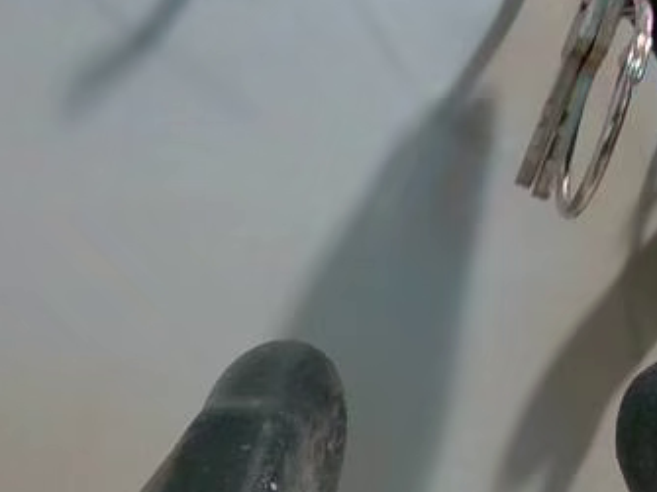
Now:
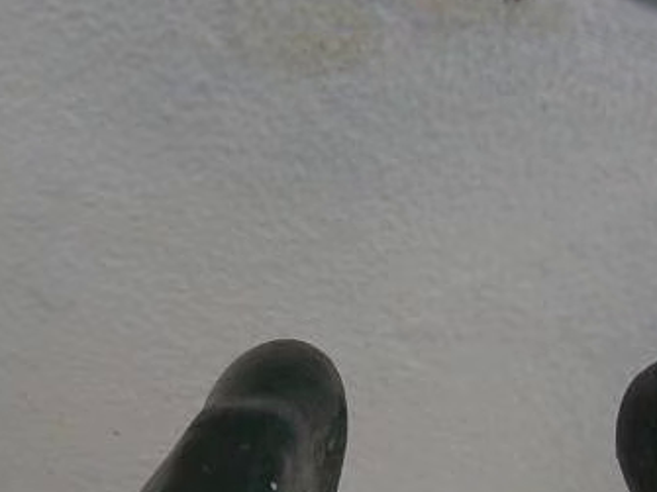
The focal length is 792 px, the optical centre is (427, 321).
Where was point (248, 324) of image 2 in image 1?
out of view
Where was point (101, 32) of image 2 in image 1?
out of view
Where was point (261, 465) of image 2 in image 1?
on the gripper
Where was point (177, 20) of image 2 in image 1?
out of view
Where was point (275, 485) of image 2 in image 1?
on the gripper
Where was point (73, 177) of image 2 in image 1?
out of view
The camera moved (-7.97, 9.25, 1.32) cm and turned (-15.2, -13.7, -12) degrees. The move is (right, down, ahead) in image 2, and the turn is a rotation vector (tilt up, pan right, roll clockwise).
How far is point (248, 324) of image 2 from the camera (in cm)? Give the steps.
In image 1: out of view, so can't triangulate
Estimated depth ≈ 25.7 cm
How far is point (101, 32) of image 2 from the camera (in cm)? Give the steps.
In image 1: out of view, so can't triangulate
Estimated depth ≈ 19.7 cm
